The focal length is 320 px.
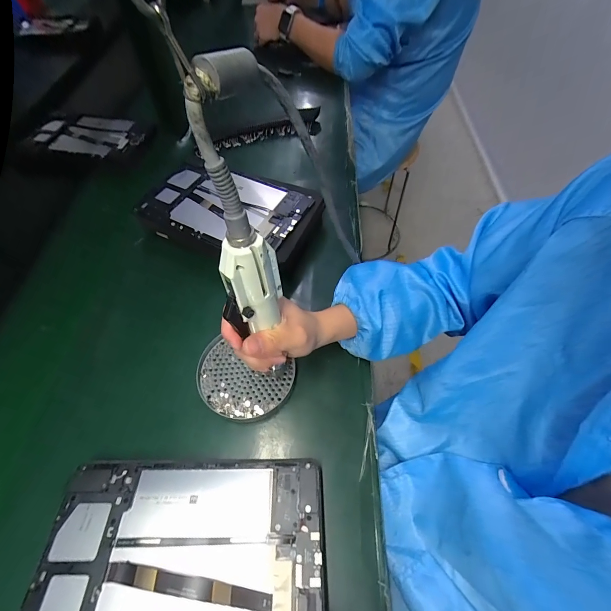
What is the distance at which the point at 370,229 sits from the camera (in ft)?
4.836

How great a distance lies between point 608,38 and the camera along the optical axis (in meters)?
0.543

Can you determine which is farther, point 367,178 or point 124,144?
point 367,178

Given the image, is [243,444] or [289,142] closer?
[243,444]

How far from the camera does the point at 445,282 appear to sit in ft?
1.280

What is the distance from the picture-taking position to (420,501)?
39.7 centimetres

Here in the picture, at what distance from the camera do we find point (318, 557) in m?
0.276

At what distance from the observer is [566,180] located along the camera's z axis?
0.865 m

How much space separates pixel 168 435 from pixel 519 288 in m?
0.386

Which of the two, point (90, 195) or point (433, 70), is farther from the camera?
point (433, 70)

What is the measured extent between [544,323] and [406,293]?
14.5 cm

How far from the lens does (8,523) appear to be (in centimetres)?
32.9

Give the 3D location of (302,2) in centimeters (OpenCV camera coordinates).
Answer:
(-0.9, -82.3, 87.4)

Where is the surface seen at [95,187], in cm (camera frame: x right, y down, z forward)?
(-40.8, -23.0, 62.5)

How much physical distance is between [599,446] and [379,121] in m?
0.965

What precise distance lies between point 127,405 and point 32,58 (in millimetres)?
1021

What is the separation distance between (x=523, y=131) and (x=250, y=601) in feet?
3.271

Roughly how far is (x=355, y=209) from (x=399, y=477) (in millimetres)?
408

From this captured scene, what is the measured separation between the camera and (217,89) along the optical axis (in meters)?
0.164

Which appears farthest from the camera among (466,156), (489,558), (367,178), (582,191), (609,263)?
(466,156)

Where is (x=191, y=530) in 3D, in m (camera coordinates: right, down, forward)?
(-0.103, 0.203, 0.289)

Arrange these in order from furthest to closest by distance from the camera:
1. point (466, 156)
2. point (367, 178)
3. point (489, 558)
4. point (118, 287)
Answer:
point (466, 156) → point (367, 178) → point (118, 287) → point (489, 558)

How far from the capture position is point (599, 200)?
0.228 meters
